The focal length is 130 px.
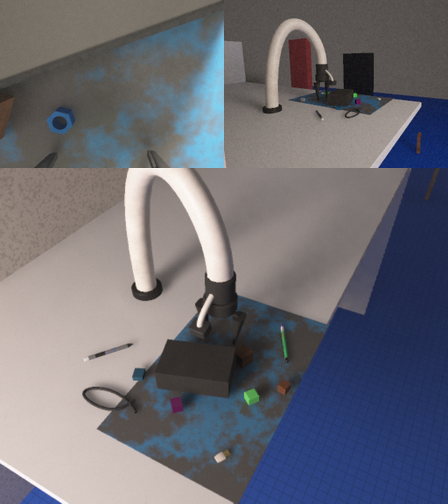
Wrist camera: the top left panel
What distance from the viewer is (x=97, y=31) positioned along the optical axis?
0.113 feet

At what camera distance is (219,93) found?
10.2cm

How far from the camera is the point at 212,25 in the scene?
0.299ft

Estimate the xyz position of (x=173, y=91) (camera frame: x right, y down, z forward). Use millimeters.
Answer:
(46, 6, 101)

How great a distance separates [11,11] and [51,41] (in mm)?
11

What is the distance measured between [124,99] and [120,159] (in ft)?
0.172

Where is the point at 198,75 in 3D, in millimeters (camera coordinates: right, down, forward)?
(64, -7, 98)

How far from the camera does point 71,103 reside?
0.100 metres

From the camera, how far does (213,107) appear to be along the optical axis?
104mm

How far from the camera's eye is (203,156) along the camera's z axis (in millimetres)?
113

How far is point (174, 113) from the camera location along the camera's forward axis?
0.104 meters

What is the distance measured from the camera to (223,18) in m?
0.091

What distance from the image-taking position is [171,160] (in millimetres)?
113

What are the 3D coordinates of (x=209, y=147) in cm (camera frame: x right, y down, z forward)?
(8.0, 5.3, 11.2)

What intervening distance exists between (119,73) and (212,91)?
71 millimetres
